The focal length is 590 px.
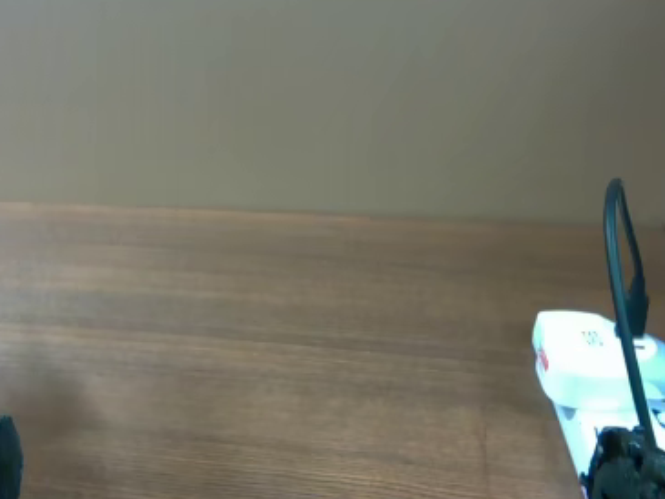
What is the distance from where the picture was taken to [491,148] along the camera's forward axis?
0.60 metres

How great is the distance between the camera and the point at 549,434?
35.6 cm

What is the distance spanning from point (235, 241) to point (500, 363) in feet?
0.91

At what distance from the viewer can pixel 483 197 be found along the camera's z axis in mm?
621

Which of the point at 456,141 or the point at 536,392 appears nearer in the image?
the point at 536,392

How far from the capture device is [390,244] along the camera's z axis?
577 millimetres

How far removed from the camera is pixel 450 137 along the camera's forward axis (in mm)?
594

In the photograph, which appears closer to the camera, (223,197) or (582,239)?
(582,239)

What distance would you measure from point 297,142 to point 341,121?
0.165 ft

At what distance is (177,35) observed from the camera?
564mm

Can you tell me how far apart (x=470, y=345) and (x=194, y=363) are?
0.20m

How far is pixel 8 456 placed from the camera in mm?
90

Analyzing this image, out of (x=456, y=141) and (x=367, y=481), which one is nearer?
(x=367, y=481)

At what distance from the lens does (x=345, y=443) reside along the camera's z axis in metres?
0.35

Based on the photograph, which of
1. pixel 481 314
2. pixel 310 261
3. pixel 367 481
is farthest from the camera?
pixel 310 261

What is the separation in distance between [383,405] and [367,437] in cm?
3.1

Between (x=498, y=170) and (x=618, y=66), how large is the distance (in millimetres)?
142

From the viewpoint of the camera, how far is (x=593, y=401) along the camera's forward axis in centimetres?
33.2

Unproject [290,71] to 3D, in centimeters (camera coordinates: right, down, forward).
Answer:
(-4.1, -17.4, 57.4)

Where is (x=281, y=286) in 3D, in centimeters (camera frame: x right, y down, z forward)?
(-4.4, 3.2, 50.1)

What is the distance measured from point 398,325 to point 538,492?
16.4cm

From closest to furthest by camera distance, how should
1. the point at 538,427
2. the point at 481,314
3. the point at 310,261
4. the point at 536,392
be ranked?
the point at 538,427 → the point at 536,392 → the point at 481,314 → the point at 310,261

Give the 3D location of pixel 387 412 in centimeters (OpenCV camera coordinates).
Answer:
(3.3, 10.0, 36.9)
